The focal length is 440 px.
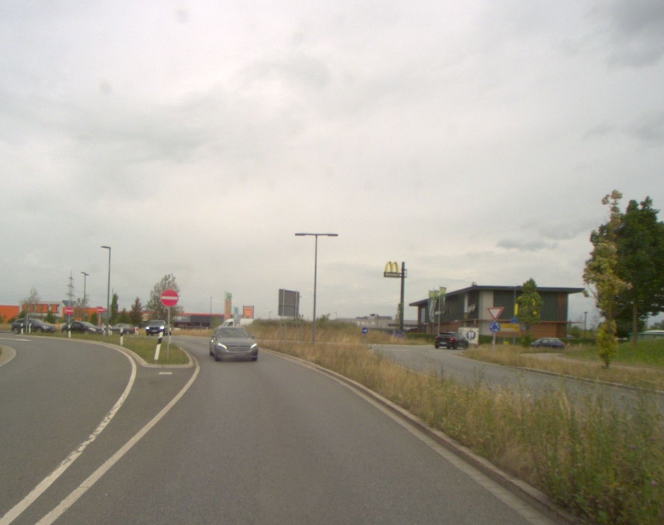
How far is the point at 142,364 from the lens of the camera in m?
15.7

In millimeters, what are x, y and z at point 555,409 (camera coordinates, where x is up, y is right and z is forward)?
(-1960, 2876, 5987)

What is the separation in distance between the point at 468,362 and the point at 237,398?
556 inches

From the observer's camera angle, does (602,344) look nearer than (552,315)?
Yes

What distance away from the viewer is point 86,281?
4813 cm

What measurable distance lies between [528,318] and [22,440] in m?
38.4

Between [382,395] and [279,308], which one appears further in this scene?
[279,308]

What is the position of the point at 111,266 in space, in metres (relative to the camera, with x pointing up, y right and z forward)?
(-0.28, -17.26, 32.86)

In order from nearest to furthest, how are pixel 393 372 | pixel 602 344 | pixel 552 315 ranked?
pixel 393 372 < pixel 602 344 < pixel 552 315

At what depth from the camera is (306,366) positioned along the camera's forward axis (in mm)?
16964

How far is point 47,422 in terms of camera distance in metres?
6.99

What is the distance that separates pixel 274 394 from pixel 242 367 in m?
6.62

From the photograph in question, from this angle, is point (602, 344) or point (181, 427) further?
point (602, 344)

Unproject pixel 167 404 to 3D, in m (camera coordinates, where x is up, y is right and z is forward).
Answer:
(-3.04, -3.61, 8.90)

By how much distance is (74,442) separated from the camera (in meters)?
5.83

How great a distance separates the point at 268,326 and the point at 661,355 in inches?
1172

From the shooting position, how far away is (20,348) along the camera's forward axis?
24.1m

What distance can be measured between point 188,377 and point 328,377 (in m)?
4.47

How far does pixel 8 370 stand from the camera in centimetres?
1448

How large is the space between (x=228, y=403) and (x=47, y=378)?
7578mm

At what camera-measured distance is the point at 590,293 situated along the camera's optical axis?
16242 mm

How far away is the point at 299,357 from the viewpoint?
64.6 feet

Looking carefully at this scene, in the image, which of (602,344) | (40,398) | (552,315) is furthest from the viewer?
(552,315)
